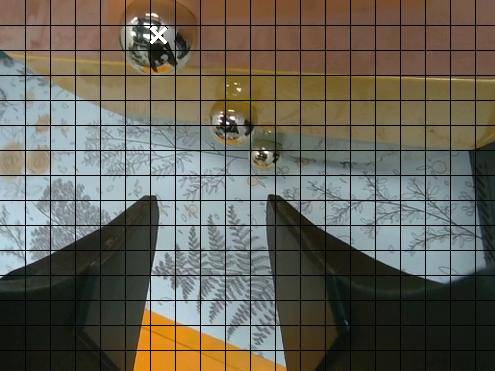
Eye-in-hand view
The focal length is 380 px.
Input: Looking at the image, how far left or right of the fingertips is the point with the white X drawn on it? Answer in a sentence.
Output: It comes to 14 mm left.
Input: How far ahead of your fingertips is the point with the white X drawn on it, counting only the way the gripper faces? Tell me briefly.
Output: 9 mm along the approach axis.
